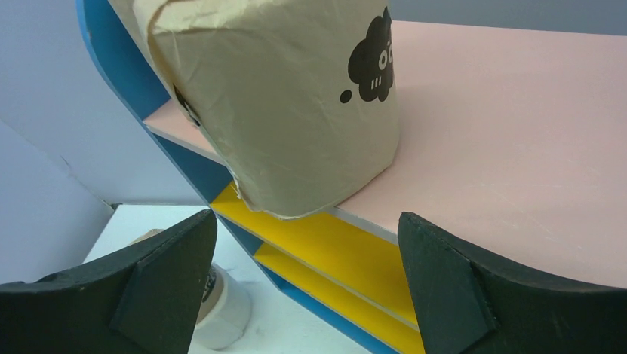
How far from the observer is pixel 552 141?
17.3 centimetres

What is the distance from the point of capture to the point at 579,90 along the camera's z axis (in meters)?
0.193

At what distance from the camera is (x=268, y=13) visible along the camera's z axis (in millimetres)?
106

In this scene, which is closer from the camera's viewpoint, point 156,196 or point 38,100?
point 38,100

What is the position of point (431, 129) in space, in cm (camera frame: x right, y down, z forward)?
(7.2, -2.9, 20.0)

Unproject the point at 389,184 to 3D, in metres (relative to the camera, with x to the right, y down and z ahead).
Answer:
(0.042, 0.004, 0.181)

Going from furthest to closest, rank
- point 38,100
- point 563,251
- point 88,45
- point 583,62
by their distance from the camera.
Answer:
point 38,100 > point 88,45 > point 583,62 > point 563,251

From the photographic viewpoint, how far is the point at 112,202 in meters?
0.862

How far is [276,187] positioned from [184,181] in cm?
62.3

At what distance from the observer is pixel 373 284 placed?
0.910 ft

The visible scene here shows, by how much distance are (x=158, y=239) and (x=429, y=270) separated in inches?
3.56

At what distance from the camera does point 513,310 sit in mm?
65

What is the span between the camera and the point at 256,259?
48.4cm

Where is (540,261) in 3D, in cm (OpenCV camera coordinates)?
(9.5, 3.6, 13.6)

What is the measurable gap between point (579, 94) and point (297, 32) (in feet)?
0.591

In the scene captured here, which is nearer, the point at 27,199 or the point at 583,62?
the point at 583,62

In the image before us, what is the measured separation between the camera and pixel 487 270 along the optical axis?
0.262 feet

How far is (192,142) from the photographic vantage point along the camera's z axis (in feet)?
0.844

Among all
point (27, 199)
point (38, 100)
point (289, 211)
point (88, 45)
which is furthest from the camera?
point (27, 199)

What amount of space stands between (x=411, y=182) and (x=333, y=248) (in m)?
0.150

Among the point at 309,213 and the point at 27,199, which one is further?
the point at 27,199

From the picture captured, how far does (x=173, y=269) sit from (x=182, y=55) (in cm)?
7.2

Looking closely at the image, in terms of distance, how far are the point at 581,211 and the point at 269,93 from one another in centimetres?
14.7
